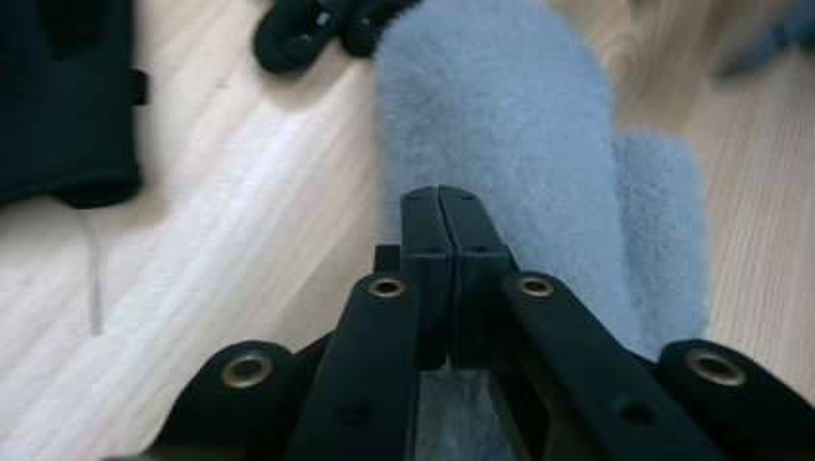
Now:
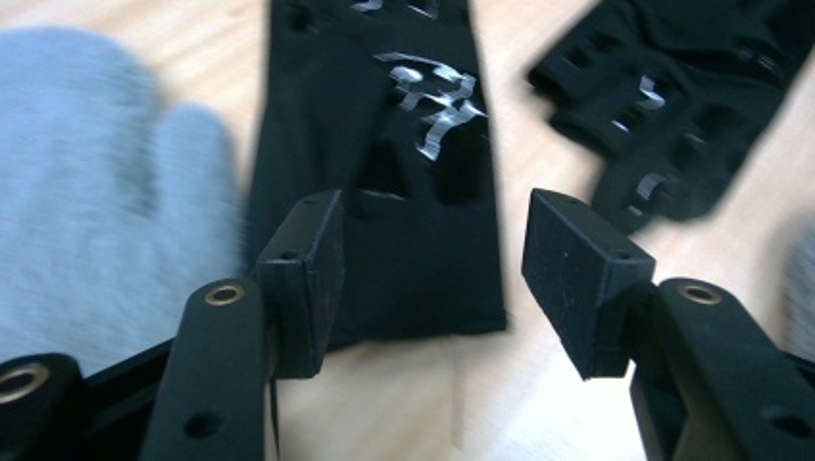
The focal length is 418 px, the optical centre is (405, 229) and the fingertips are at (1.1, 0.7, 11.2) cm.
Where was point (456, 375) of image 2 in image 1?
[93, 253]
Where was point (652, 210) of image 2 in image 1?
[326, 37]
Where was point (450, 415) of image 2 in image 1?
[88, 300]
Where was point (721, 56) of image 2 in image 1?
out of view
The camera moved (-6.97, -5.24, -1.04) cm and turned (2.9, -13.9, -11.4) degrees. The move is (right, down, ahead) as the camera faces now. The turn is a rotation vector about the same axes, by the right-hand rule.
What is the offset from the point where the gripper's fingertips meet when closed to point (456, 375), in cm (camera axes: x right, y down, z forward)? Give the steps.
Match in image 1: (93, 253)
Lens distortion: small
With the camera's turn undone = (93, 253) rotated by (-2.9, 13.9, 11.4) degrees = (228, 225)
Disparity in x = 228 - 456 = -228 px
Pixels from centre = 228 - 405 = -177 px
Depth = (focal length · move right - pixels from centre · move ahead) / disparity = (418 · (-6.97) - (-177) · (-1.04)) / (-228) = (-2913.46 - 184.08) / (-228) = -3097.54 / (-228) = 13.6 cm
Right of the camera = (x - centre x) · depth / focal length = (456 - 405) · 13.6 / 418 = 1.7 cm
Down from the camera = (y - centre y) · depth / focal length = (375 - 229) · 13.6 / 418 = 4.8 cm
From the fingertips = (right, down, depth) - fingertips = (1.7, 4.8, 13.6) - (1.1, 0.7, 11.2) = (0.6, 4.1, 2.4) cm
Would closing now pinch that exact spot? no
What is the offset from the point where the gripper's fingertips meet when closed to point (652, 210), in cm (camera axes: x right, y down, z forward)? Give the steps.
Match in image 1: (326, 37)
Lens distortion: small
With the camera's turn undone = (326, 37) rotated by (-2.9, 13.9, 11.4) degrees = (465, 61)
Disparity in x = 465 - 652 = -187 px
Pixels from centre = 465 - 405 = 60 px
Depth = (focal length · move right - pixels from centre · move ahead) / disparity = (418 · (-6.97) - 60 · (-1.04)) / (-187) = (-2913.46 - (-62.4)) / (-187) = -2851.06 / (-187) = 15.2 cm
Right of the camera = (x - centre x) · depth / focal length = (652 - 405) · 15.2 / 418 = 9.0 cm
Down from the camera = (y - centre y) · depth / focal length = (210 - 229) · 15.2 / 418 = -0.7 cm
From the fingertips = (right, down, depth) - fingertips = (9.0, -0.7, 15.2) - (1.1, 0.7, 11.2) = (7.9, -1.4, 4.0) cm
Would closing now pinch that exact spot? no
